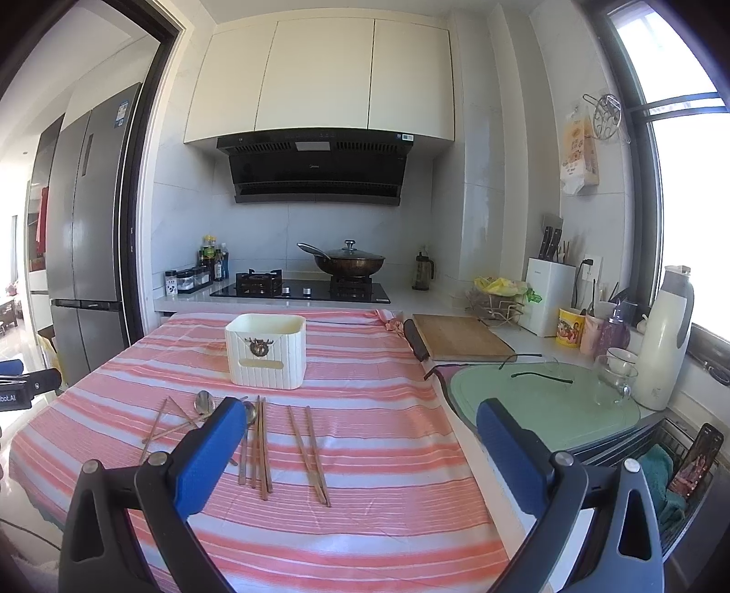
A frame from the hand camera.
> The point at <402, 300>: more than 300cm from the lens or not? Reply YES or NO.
NO
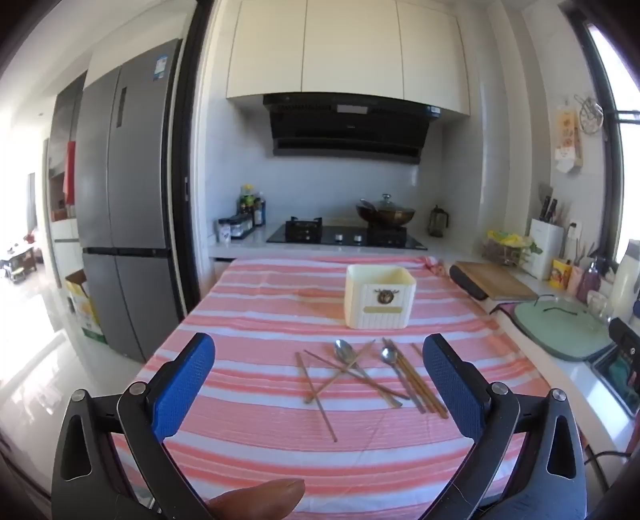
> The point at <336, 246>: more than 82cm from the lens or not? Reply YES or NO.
YES
